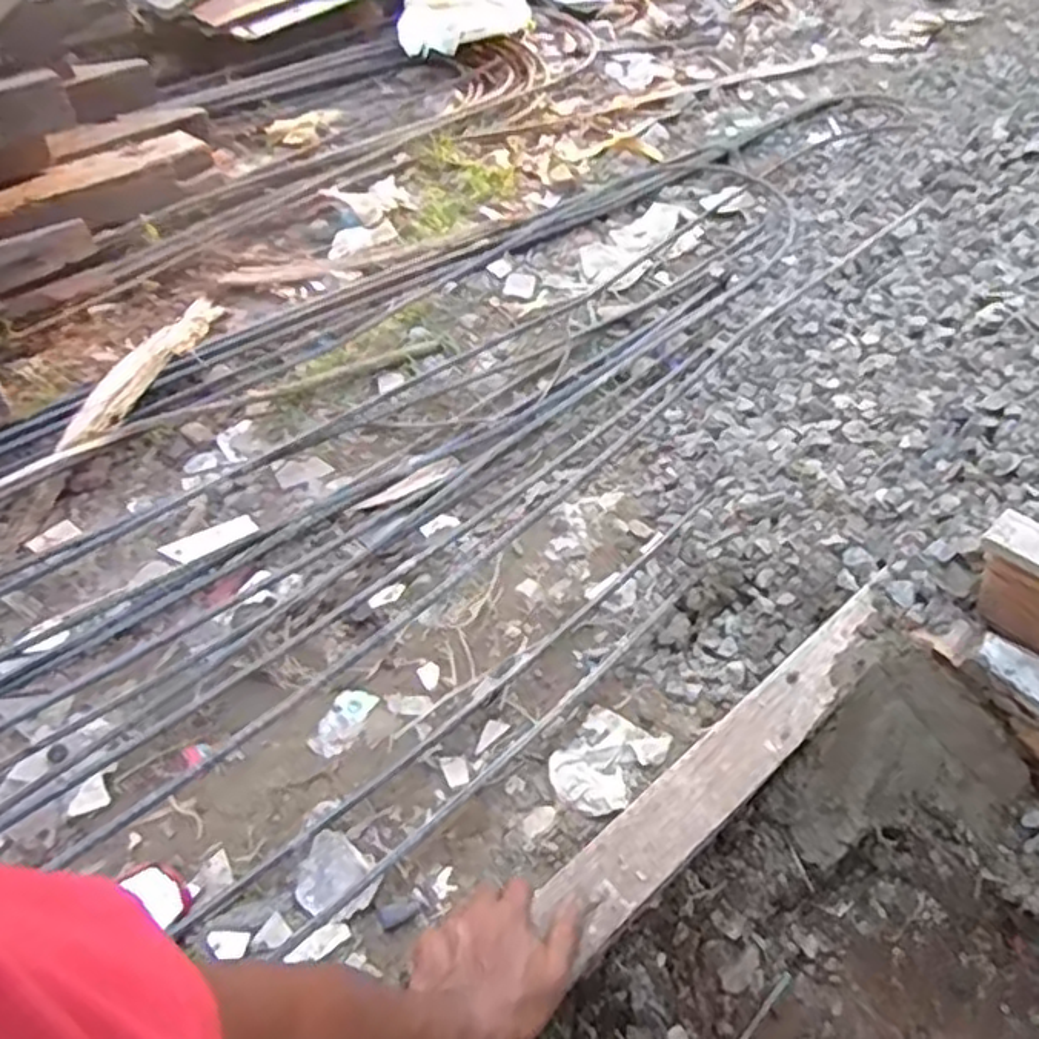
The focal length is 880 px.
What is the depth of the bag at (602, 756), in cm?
88.0
